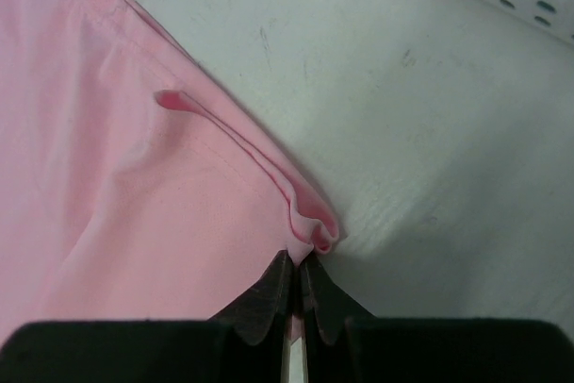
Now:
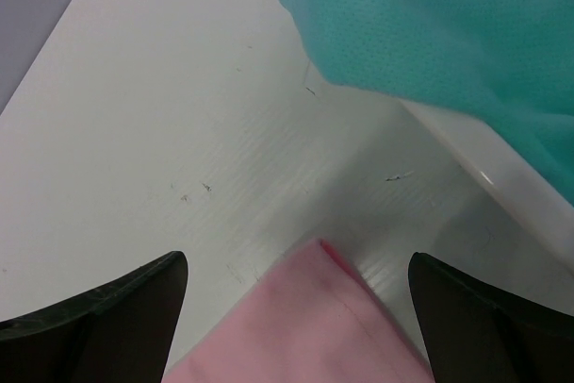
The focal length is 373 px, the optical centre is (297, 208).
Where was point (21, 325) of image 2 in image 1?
on the gripper
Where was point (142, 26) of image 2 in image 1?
out of view
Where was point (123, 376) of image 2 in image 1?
on the gripper
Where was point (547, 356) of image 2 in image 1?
on the gripper
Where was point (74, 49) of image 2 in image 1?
out of view
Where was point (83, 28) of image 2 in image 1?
out of view
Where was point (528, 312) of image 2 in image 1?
on the gripper
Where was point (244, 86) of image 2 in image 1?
out of view
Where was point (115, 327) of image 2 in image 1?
on the gripper
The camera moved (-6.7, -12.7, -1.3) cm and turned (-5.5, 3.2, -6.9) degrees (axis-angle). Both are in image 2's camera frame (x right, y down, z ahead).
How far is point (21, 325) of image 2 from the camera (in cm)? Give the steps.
Same point in image 1: it moves with the camera, so can't triangulate
Depth: about 7.5 cm
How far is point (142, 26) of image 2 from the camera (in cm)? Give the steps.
Same point in image 1: out of view, so can't triangulate
Depth: about 23.0 cm
